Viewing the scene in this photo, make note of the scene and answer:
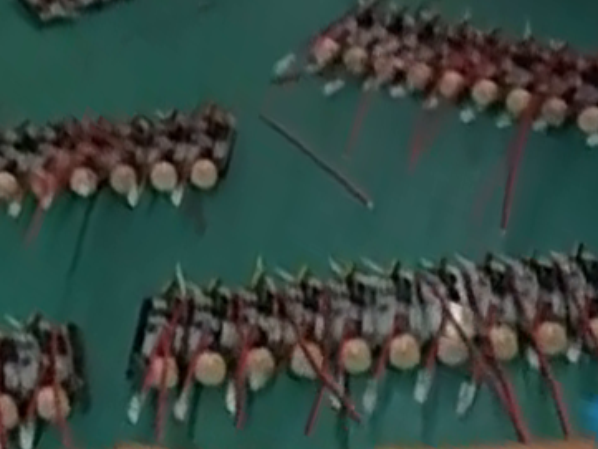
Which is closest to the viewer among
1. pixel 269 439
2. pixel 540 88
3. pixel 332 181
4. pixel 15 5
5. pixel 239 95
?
pixel 269 439

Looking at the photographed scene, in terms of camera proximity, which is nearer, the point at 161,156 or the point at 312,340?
the point at 312,340

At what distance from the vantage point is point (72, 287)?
46.4 centimetres

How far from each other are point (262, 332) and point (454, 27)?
0.193 meters

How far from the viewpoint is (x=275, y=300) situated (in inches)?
17.53

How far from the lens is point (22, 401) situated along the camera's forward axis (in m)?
0.420

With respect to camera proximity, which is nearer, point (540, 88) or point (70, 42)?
point (540, 88)

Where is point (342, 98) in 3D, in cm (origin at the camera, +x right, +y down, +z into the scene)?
(1.7, -4.9, 51.0)

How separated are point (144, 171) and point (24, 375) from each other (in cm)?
11.0

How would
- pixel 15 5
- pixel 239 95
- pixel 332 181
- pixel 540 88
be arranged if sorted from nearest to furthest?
pixel 332 181 < pixel 540 88 < pixel 239 95 < pixel 15 5

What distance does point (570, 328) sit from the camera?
0.407 m

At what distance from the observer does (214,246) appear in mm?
474

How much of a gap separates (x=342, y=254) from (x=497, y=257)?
0.181ft

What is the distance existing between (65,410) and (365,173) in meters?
0.131

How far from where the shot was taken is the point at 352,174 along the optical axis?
0.455m

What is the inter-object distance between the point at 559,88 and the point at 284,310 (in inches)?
6.24

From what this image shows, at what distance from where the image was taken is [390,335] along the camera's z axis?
422 millimetres

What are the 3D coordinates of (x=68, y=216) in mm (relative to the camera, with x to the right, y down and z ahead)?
(-86, -3, 496)

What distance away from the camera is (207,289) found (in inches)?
17.89

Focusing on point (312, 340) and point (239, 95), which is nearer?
point (312, 340)

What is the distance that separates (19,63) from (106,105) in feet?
0.184

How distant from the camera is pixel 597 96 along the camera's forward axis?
1.684ft

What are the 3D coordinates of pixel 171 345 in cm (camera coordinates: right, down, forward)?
(-4.2, 4.0, 43.3)
